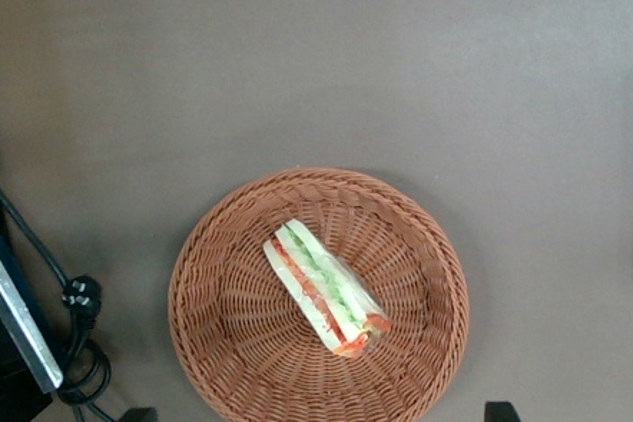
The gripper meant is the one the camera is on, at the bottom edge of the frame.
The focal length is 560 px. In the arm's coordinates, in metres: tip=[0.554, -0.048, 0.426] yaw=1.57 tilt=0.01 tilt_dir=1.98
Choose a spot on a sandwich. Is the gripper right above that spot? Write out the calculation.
Sandwich: pixel (328, 288)
Spot straight below the gripper: (375, 214)
Offset right in the image ≈ -0.042 m
Offset up in the image ≈ -0.057 m
Image right, in the arm's axes = (cos(yaw), sin(yaw)) = (cos(1.57), sin(1.57)) = (0.001, 1.000)
Image up, in the arm's axes = (-sin(yaw), cos(yaw)) = (-1.000, 0.001)
Move = offset right · image right + offset up · image up = -0.042 · (0.001, 1.000) + (-0.057) · (-1.000, 0.001) = (0.057, -0.042) m
Goal = tip + move = (0.554, -0.048) + (0.057, -0.042) = (0.611, -0.090) m
Length of the move = √(0.057² + (-0.042)²) = 0.071 m
Lined up (within 0.02 m)? 0.071 ≥ 0.02, so no
